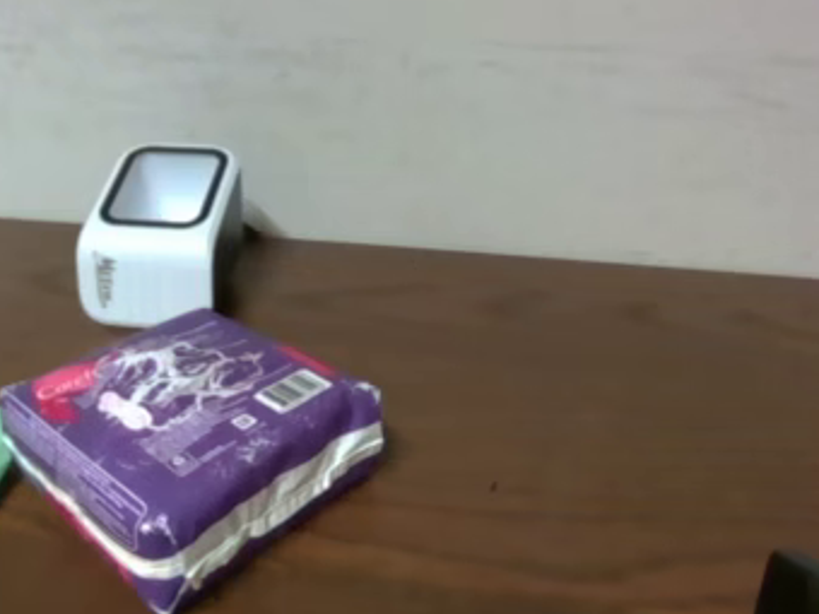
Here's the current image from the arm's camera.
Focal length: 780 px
Moving straight from the camera at a steady speed, which of the white barcode scanner near (160,239) or the purple pack near (196,432) would be reached sooner?
A. the purple pack
B. the white barcode scanner
A.
Suppose you tipped the photo onto its side so its top edge faced right. Which of the white barcode scanner near (160,239) or the purple pack near (196,432) would sit nearer the right edge?
A. the purple pack
B. the white barcode scanner
B.
If y increases upward from the bottom of the image, is the y of the white barcode scanner near (160,239) minus the y of the purple pack near (196,432) positive or negative?
A. negative
B. positive
B.
